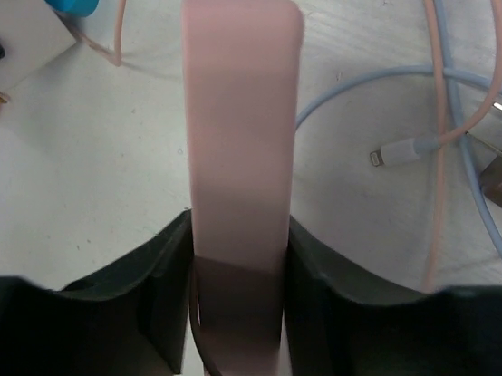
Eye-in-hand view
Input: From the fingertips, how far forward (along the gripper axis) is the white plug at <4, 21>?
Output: About 4.2 inches.
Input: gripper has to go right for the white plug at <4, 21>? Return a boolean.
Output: false
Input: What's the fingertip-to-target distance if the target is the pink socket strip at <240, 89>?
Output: 2.8 inches, roughly.
